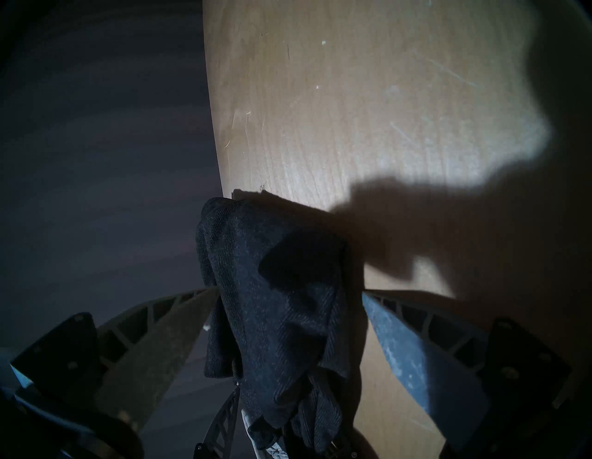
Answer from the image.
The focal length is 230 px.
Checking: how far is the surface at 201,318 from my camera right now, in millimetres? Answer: 95 mm
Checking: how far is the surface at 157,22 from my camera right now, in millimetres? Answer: 636 mm
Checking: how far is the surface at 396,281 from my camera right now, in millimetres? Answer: 96 mm
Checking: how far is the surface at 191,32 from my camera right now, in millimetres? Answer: 700 mm
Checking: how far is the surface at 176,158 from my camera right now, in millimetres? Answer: 765 mm
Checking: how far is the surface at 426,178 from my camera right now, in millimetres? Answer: 76 mm
